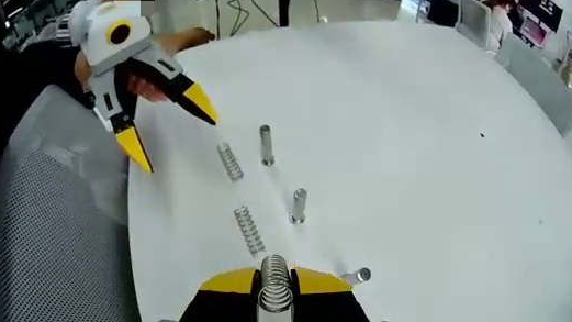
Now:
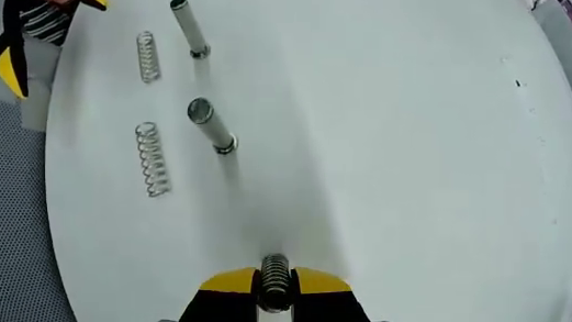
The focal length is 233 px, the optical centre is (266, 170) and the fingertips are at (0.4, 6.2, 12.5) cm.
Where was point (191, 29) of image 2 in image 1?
[269, 146]
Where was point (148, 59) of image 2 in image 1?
[230, 163]
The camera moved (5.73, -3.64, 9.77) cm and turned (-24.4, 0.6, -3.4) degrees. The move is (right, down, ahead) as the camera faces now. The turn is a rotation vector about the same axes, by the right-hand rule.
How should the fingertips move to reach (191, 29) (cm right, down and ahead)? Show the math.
Match in image 1: (269, 146)
Lens distortion: too large to triangulate
Depth ≈ 13.6 cm
Right of the camera ≈ -5.2 cm
Down from the camera ≈ -9.9 cm
From the fingertips = (right, down, depth) − fingertips = (-5.2, -9.9, 13.6) − (0.4, 6.2, 12.5) = (-5.6, -16.1, 1.1) cm
Would the fingertips close on that exact spot? no
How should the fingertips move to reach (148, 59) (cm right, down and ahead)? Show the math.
Match in image 1: (230, 163)
Lens distortion: too large to triangulate
Depth ≈ 16.5 cm
Right of the camera ≈ -10.0 cm
Down from the camera ≈ -9.4 cm
From the fingertips = (right, down, depth) − fingertips = (-10.0, -9.4, 16.5) − (0.4, 6.2, 12.5) = (-10.4, -15.6, 4.0) cm
Would the fingertips close on that exact spot? no
